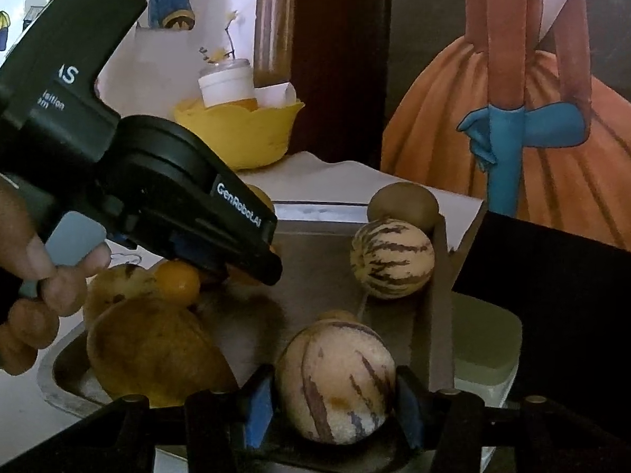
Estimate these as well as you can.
Which direction, left or right, in the image should the orange fruit at (178, 279) be carried to place it onto the stripy melon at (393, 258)?
Answer: Right
After swapping the stripy melon with the orange fruit at (178, 279), is the stripy melon on the left or right side of the orange fruit at (178, 279), as seen by the camera?
Answer: Left
